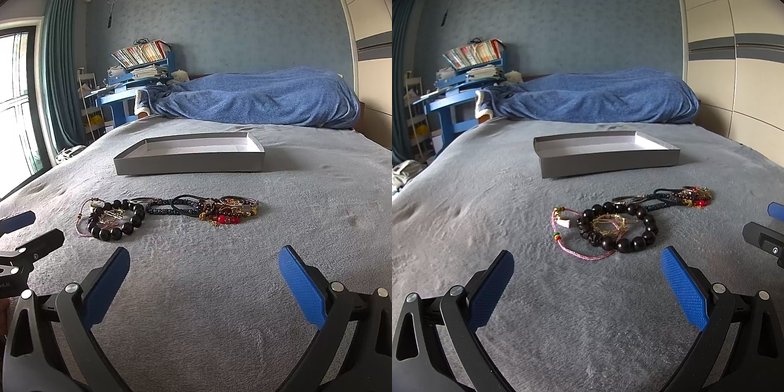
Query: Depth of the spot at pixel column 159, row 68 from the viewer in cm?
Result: 119.8 centimeters
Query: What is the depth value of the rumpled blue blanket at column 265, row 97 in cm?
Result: 88.6 centimeters
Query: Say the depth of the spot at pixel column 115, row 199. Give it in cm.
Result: 28.1 centimeters
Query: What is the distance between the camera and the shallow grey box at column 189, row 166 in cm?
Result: 32.8 centimeters
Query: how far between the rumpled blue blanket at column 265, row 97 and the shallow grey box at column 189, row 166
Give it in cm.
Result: 85.1 centimeters
